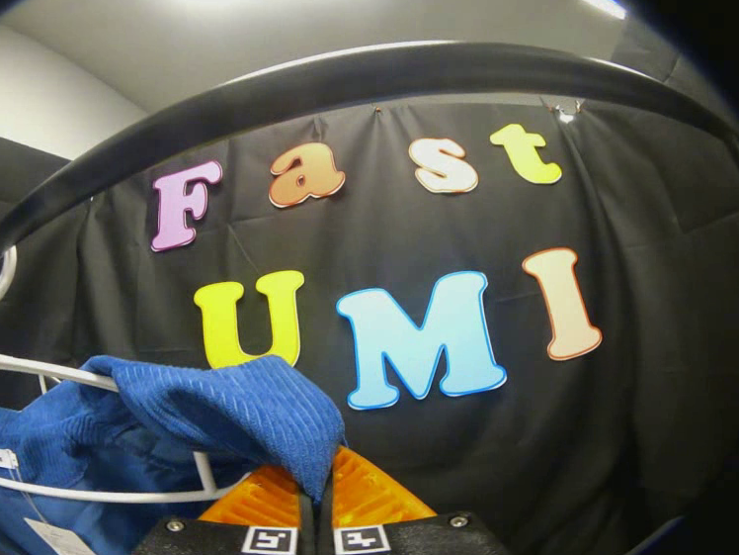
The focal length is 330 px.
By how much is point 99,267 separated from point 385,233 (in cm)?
97.9

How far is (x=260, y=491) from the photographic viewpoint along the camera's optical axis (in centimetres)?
8.4

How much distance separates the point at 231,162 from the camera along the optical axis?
0.98 meters

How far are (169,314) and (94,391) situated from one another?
2.685 feet

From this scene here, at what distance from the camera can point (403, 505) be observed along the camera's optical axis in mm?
80

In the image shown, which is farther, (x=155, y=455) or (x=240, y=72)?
(x=240, y=72)

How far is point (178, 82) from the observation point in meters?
1.61

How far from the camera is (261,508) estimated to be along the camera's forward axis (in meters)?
0.07

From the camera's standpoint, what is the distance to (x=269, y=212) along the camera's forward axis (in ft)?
3.01

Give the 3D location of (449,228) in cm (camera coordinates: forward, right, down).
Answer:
(83.3, 21.8, -15.2)

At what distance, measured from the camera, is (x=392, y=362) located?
73.8cm

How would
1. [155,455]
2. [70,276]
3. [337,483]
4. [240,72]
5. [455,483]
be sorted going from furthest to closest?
[240,72], [70,276], [455,483], [155,455], [337,483]

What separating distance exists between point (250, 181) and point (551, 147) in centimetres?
104.1

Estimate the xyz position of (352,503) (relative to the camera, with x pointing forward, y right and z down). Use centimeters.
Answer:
(8.1, -0.2, 8.5)

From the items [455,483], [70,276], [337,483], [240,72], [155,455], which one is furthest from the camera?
[240,72]

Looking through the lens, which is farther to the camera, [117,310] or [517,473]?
[117,310]

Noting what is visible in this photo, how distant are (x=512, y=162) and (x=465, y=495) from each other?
1.07 m

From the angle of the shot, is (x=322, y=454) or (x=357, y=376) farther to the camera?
(x=357, y=376)

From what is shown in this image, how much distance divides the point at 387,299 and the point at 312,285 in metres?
0.21

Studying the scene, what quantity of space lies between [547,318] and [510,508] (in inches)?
24.54

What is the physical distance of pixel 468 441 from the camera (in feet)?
2.15

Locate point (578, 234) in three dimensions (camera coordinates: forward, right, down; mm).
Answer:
(782, 624, -150)

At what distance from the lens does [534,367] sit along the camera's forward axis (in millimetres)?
699
